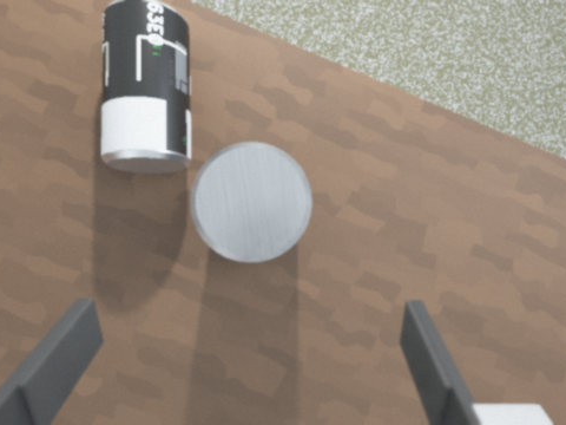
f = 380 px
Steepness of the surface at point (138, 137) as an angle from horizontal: 6 deg
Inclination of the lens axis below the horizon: 84 deg
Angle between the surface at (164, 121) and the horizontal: 37 deg
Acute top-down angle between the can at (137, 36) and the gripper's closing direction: 87 deg
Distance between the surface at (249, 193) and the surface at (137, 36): 154 millimetres
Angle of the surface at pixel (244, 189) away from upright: 90 deg
